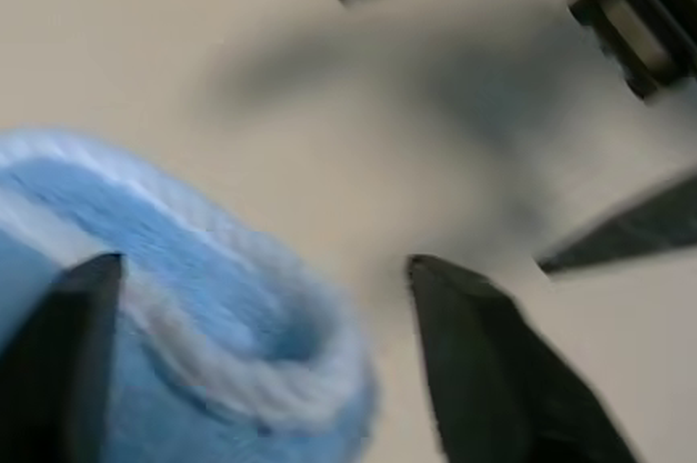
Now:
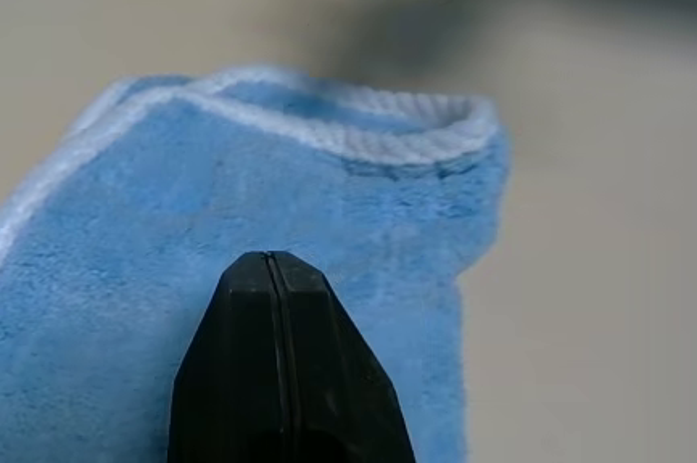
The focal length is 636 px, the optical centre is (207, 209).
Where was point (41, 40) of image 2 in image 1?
out of view
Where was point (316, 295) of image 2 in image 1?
on the gripper
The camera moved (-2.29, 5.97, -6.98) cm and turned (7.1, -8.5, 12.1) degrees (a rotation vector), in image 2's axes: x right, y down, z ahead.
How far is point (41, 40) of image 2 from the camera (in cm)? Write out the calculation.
Same point in image 1: out of view, so can't triangulate
Depth ≈ 28.6 cm
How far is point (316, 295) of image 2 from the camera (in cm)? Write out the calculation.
Same point in image 1: it moves with the camera, so can't triangulate
Depth ≈ 9.8 cm
